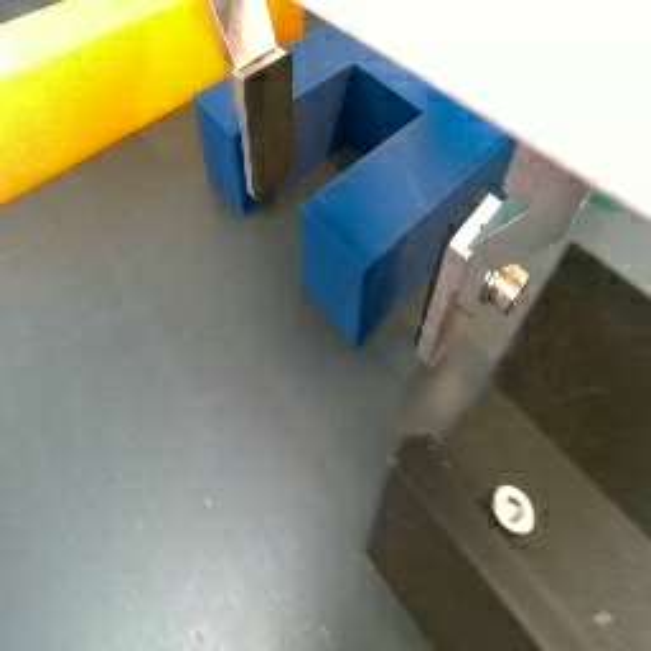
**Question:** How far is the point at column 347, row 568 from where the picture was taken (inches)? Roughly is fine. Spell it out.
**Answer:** Four inches

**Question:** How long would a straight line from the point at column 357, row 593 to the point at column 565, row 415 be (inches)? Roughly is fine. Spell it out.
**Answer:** Three inches

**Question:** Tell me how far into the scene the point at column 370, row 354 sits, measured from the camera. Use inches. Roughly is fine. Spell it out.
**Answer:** Six inches

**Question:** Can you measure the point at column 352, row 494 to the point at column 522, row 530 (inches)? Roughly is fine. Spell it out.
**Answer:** Two inches

